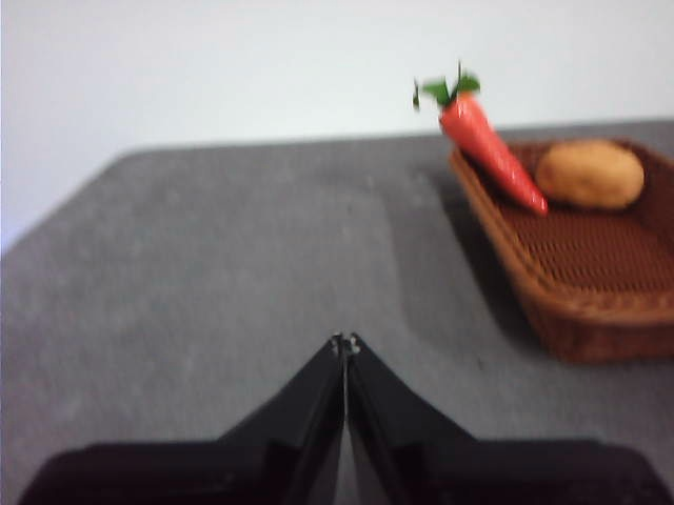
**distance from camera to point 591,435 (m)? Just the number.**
0.256

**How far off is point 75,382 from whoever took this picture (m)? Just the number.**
0.305

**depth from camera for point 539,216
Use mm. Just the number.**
457

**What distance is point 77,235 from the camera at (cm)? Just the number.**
48.6

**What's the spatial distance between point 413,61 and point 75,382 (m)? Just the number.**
0.605

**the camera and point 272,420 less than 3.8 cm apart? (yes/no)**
no

